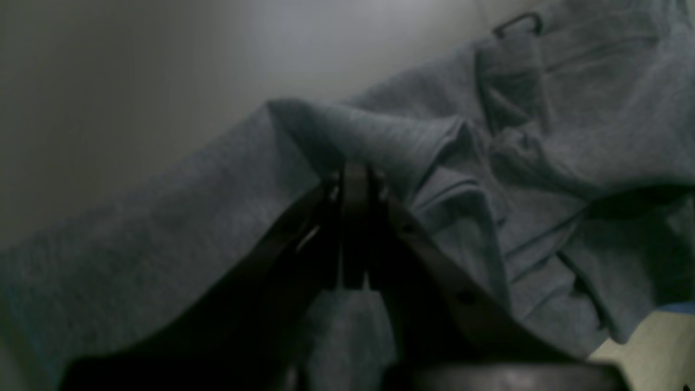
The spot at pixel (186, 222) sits 12 cm from the camera.
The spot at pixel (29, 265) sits 11 cm from the camera.
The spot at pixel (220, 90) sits 14 cm from the camera.
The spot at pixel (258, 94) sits 14 cm from the camera.
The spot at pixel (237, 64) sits 14 cm from the camera.
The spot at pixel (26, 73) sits 12 cm from the camera.
